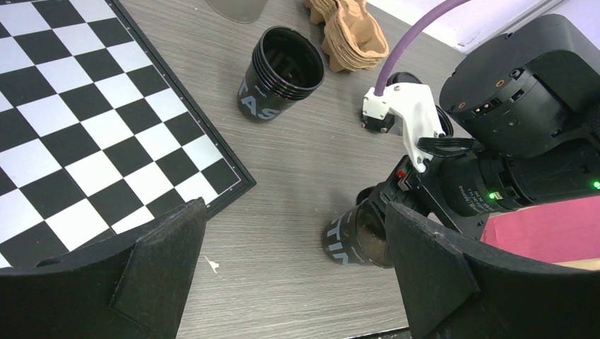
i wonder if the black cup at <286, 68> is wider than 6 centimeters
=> Yes.
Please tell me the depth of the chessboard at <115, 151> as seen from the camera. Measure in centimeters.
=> I'd estimate 31.5 centimeters.
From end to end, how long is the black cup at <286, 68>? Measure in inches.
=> 4.8 inches end to end.
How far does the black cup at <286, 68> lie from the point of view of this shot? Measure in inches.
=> About 16.6 inches from the camera.
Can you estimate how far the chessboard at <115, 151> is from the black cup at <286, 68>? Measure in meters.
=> 0.237 meters
